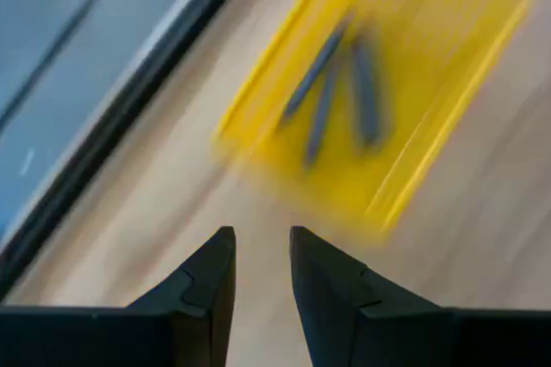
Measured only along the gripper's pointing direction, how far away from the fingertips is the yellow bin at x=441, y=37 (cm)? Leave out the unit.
14.9
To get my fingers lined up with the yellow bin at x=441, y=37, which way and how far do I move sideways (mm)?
right: 130
